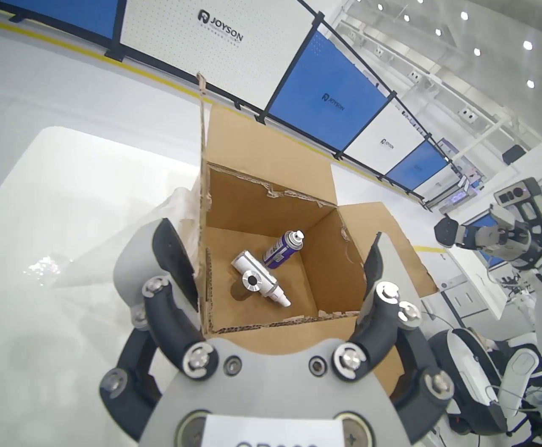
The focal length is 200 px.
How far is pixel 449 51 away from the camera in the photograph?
4007 millimetres

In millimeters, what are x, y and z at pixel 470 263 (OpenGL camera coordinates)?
(1424, -291, -1395)

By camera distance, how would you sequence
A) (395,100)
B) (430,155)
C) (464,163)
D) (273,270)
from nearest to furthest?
(273,270), (395,100), (430,155), (464,163)

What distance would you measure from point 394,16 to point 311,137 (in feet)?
13.237

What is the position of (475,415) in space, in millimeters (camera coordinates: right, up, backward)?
(1326, -1274, -1121)

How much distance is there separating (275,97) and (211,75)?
73.5cm

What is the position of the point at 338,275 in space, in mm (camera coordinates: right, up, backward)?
(133, -109, -425)

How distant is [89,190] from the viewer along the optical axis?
33.9cm

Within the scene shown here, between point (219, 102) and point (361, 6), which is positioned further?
point (361, 6)

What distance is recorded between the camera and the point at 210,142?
316 mm

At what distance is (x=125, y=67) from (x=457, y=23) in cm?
602.3

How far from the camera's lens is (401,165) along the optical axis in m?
3.795

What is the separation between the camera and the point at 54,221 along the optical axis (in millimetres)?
285

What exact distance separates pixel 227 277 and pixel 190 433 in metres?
0.348

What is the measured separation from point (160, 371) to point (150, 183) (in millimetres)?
341

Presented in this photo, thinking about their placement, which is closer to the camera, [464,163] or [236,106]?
[236,106]

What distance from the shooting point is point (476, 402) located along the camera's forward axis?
1.138 meters

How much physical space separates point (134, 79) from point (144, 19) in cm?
47.5

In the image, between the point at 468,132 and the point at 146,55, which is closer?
the point at 146,55

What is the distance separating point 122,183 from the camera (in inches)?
15.05

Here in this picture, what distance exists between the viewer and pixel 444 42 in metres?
3.968

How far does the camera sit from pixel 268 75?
2.115 m

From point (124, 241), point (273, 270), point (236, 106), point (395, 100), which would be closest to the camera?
point (124, 241)
